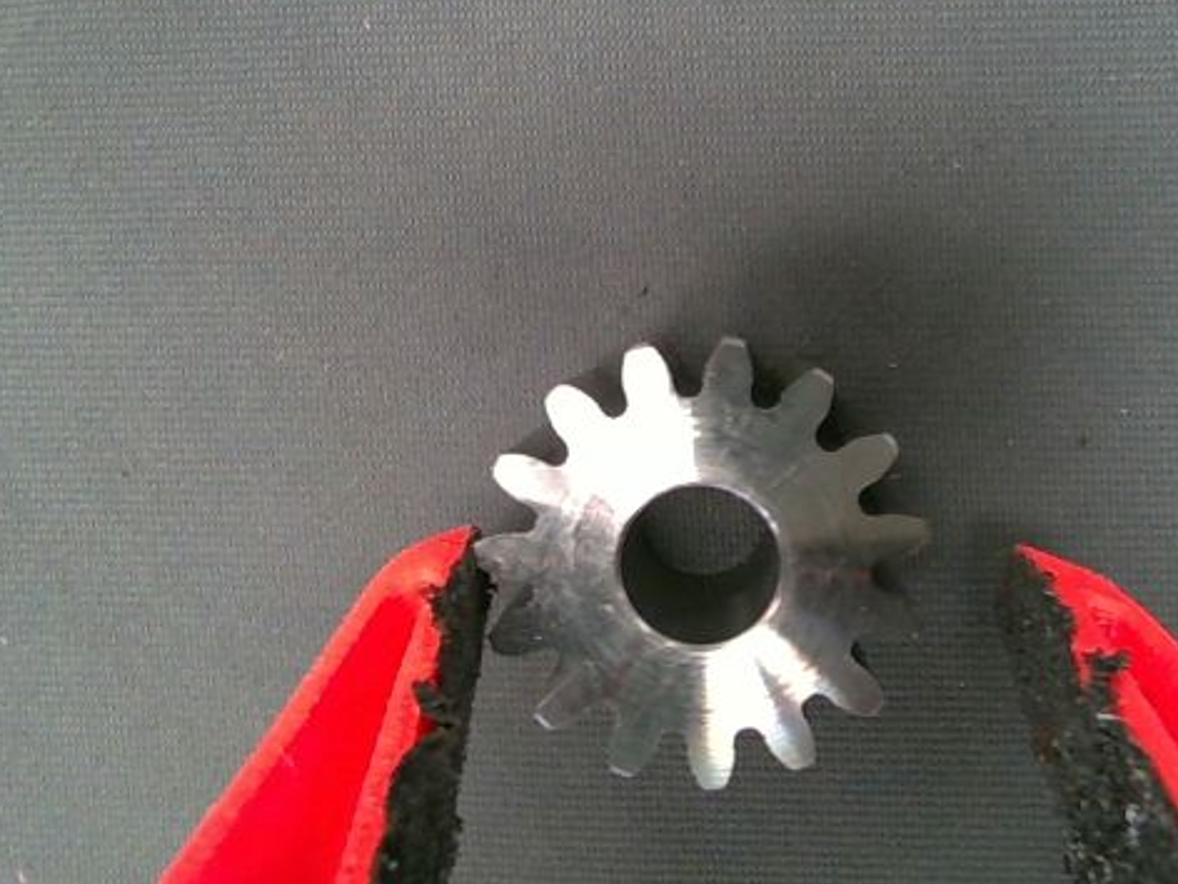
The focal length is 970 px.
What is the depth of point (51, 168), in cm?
11.5
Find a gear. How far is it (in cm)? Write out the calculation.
Location: (732, 677)
Endpoints: (637, 770), (751, 359)
Apparent span = sqrt((751 - 637)^2 + (770 - 359)^2) = 427 px
True span: about 3.8 cm
Depth = focal length * true span / apparent span = 970 * 3.8 / 427 = 8.6 cm
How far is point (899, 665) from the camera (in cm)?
11.2
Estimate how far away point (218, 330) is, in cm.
11.5
